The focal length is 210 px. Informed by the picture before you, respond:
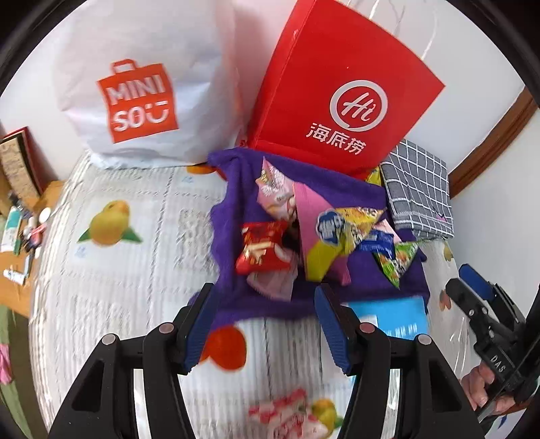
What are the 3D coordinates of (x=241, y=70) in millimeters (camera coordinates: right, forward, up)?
(-39, 256, 265)

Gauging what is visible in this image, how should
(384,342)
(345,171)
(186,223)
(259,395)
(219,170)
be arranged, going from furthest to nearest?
(345,171)
(219,170)
(186,223)
(259,395)
(384,342)

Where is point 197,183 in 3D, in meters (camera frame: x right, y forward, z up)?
(-0.092, 0.264, 0.069)

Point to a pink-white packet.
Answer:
(290, 415)

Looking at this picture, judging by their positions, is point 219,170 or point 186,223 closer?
point 186,223

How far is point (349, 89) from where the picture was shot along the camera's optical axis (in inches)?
7.58

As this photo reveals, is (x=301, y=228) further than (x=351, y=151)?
No

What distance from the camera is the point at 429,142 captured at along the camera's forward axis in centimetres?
38.4

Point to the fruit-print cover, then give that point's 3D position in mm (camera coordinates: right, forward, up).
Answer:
(111,270), at (-167, 177, -39)

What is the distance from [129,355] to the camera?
58 millimetres

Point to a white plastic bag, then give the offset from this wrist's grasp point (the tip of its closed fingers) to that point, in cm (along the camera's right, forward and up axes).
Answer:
[142,95], offset (-12.8, 2.0, 18.0)

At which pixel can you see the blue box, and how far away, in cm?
[393, 317], 19.1 cm

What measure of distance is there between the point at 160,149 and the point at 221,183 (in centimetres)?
9.7

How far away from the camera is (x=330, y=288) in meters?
0.106

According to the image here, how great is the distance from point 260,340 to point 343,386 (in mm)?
128

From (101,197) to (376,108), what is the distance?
385 mm

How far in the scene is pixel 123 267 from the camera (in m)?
0.184

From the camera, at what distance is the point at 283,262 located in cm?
19.7

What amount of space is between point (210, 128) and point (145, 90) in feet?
0.311

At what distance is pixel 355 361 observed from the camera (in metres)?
0.061

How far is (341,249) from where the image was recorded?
0.682 feet

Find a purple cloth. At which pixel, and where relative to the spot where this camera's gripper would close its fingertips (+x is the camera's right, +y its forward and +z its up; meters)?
(233,216), offset (-0.035, 0.090, 0.054)
